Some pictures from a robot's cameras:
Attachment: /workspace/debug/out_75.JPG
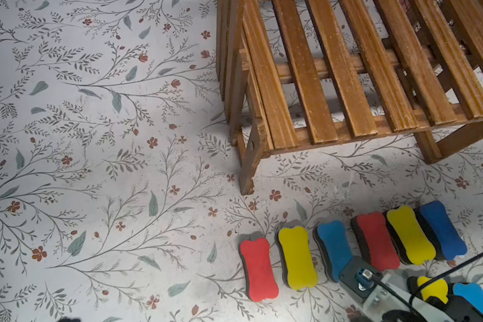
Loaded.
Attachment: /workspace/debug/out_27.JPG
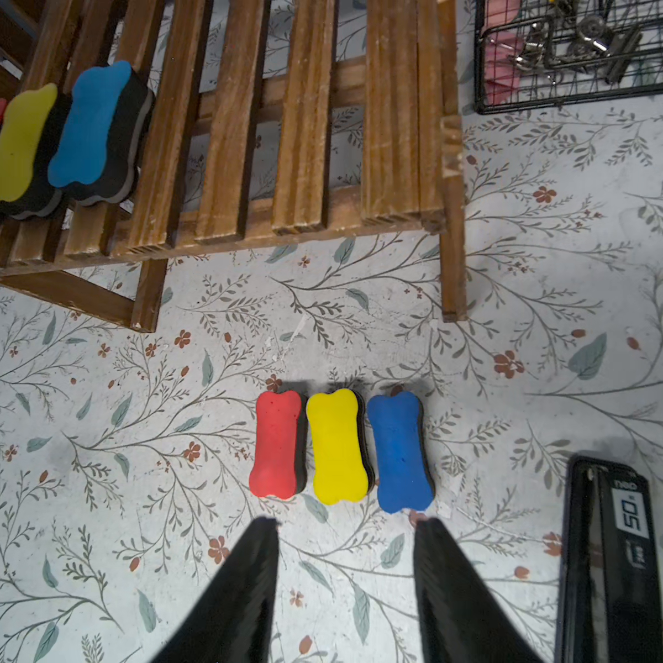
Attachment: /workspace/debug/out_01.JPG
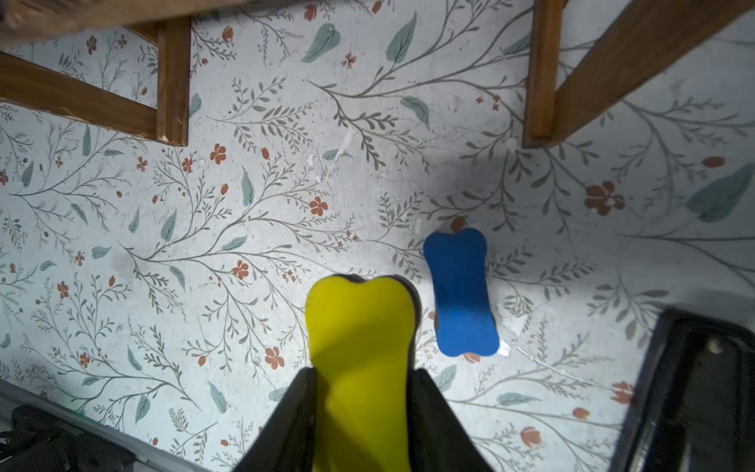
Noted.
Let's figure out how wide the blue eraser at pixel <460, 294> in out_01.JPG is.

~3.0 cm

